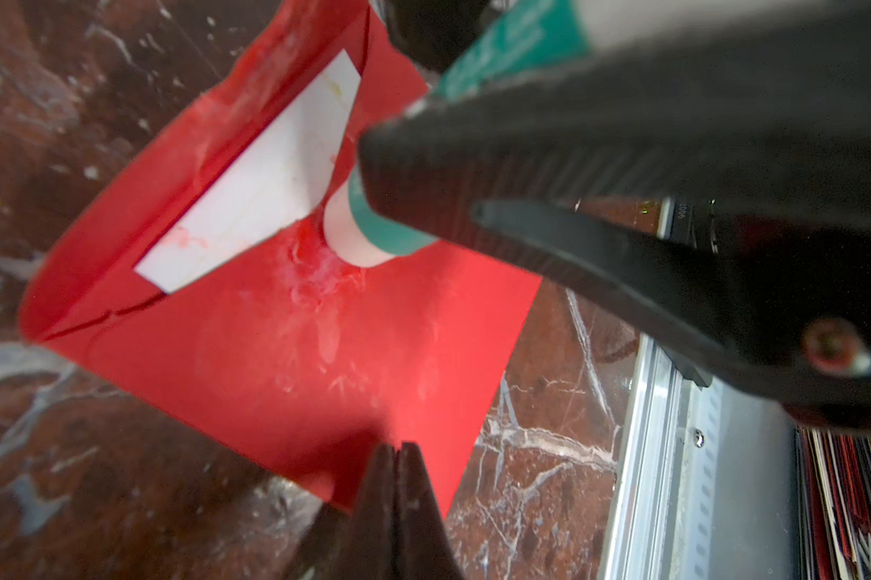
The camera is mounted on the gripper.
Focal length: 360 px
Q1. Turn the image a quarter turn anticlockwise: which of the white card at 273,186 or the red envelope is then nearer the right-hand edge? Format: JSON
A1. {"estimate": "the red envelope"}

Q2. Which vertical edge of the frame is not the closest one to the white card at 273,186, left or right? Format: JSON
A2. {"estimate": "right"}

